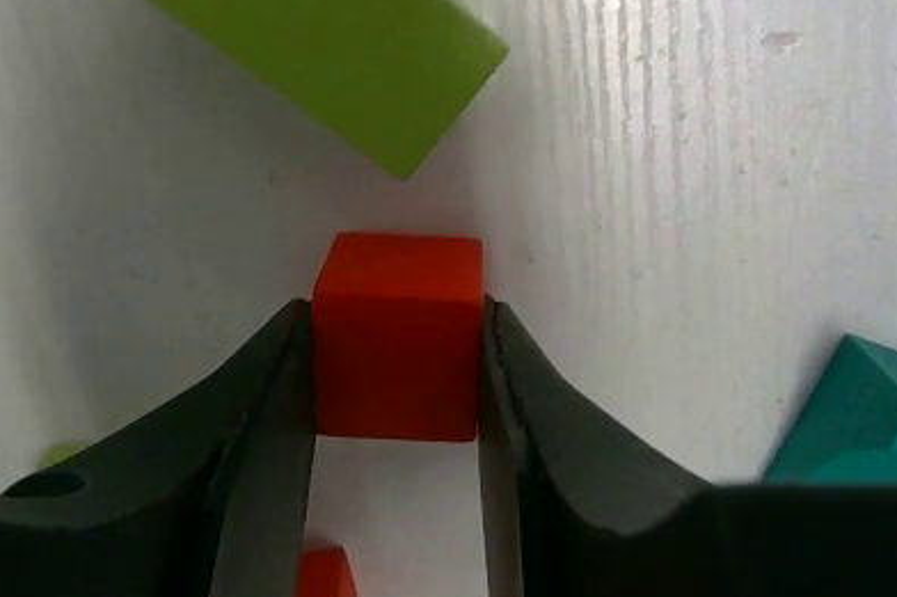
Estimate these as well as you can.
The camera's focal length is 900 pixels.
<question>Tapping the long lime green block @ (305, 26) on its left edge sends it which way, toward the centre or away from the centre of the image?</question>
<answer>toward the centre</answer>
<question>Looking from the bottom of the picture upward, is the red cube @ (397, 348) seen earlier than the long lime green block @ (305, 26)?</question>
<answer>yes</answer>
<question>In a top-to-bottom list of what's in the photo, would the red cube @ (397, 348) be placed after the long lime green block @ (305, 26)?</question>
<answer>yes</answer>
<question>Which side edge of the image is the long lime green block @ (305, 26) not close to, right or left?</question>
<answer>right</answer>
